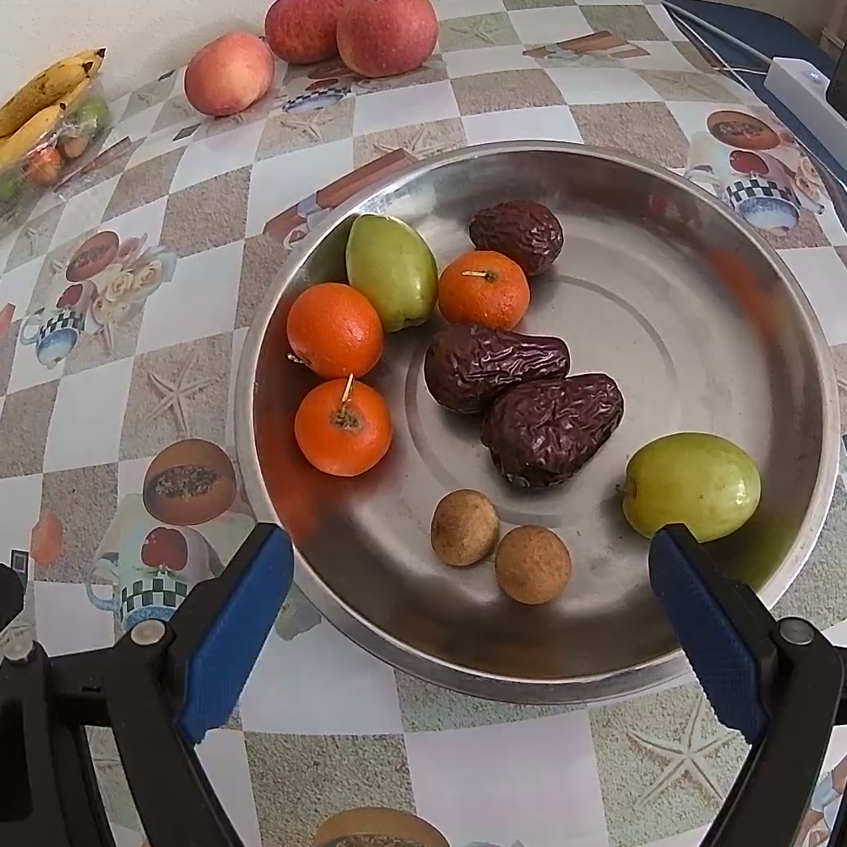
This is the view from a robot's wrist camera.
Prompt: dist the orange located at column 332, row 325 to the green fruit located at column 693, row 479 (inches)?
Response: 5.3 inches

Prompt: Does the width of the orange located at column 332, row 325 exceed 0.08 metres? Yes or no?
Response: no

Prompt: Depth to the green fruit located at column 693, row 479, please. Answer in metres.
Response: 0.143 metres

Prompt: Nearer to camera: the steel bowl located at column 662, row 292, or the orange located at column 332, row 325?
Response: the orange

